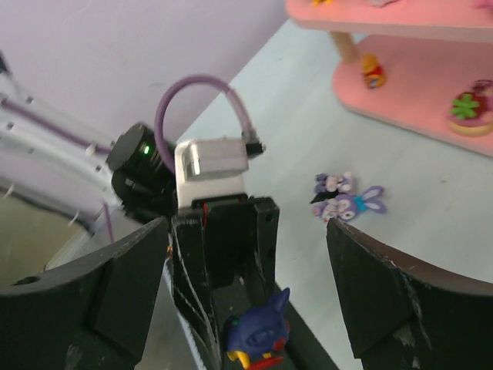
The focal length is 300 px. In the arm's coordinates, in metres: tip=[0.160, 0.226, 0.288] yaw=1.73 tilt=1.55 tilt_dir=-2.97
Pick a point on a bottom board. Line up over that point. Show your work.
Bottom board: at (428, 72)
Spot straight below the gripper: (387, 327)
Gap right in the picture ~ 0.150 m
Gap up in the picture ~ 0.302 m
Picture right, in the arm's axes = (cos(yaw), sin(yaw)) = (cos(1.73), sin(1.73)) = (-0.159, 0.987)
Picture up, in the arm's axes = (-sin(yaw), cos(yaw)) = (-0.987, -0.159)
Move = gap right * picture right + gap up * picture up = 0.150 * (-0.159, 0.987) + 0.302 * (-0.987, -0.159) = (-0.322, 0.100) m
Goal = tip + move = (0.160, 0.226) + (-0.322, 0.100) = (-0.162, 0.326) m
Length of the move = sqrt((-0.322)**2 + 0.100**2) = 0.337 m
Lined up before moving (within 0.02 m)? 0.337 >= 0.02, so no
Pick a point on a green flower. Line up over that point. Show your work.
Green flower: at (464, 105)
Spot straight below the gripper: (387, 327)
Gap right in the picture ~ 0.150 m
Gap up in the picture ~ 0.179 m
Picture right, in the arm's axes = (cos(yaw), sin(yaw)) = (cos(1.73), sin(1.73)) = (-0.159, 0.987)
Picture up, in the arm's axes = (-sin(yaw), cos(yaw)) = (-0.987, -0.159)
Move = gap right * picture right + gap up * picture up = 0.150 * (-0.159, 0.987) + 0.179 * (-0.987, -0.159) = (-0.201, 0.120) m
Goal = tip + move = (0.160, 0.226) + (-0.201, 0.120) = (-0.041, 0.346) m
Length of the move = sqrt((-0.201)**2 + 0.120**2) = 0.234 m
Lined up before moving (within 0.02 m)? 0.234 >= 0.02, so no
